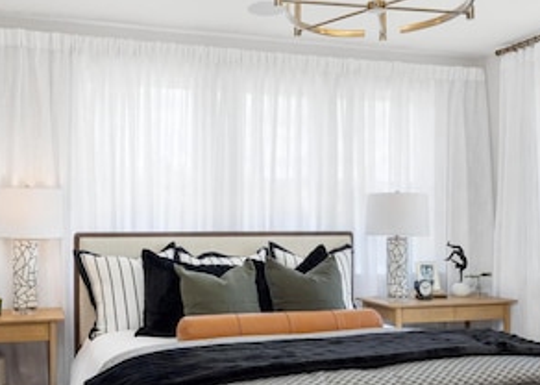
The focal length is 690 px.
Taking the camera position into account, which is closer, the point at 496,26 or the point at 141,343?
the point at 141,343

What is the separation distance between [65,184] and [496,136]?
10.5ft

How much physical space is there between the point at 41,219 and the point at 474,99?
3.35 m

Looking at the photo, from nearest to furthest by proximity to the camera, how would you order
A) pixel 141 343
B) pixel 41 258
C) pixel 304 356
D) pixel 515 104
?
pixel 304 356 < pixel 141 343 < pixel 41 258 < pixel 515 104

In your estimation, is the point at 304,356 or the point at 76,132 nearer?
the point at 304,356

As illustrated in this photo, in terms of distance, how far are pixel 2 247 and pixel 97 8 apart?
1.56 meters

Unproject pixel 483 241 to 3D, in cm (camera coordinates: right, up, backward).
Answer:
(163, -39, -531)

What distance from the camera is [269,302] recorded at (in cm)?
394

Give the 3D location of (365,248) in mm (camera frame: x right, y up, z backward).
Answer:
(690, -420, -5016)

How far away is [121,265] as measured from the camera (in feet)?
13.1

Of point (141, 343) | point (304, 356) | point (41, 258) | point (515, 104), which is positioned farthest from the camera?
point (515, 104)

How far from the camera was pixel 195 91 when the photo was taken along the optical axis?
4649mm

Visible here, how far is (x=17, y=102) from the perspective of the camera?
4275mm

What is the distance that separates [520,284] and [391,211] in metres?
1.12

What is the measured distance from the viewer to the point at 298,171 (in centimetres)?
486

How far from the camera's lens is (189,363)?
8.07 ft

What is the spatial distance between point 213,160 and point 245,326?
1591 mm

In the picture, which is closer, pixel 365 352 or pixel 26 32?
pixel 365 352

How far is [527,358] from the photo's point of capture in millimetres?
2759

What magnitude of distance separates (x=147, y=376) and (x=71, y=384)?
1.71 meters

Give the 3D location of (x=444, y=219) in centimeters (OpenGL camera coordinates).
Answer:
(132, -22, -528)

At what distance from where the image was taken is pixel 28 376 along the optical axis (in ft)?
13.6

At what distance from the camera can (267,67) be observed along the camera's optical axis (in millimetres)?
4845
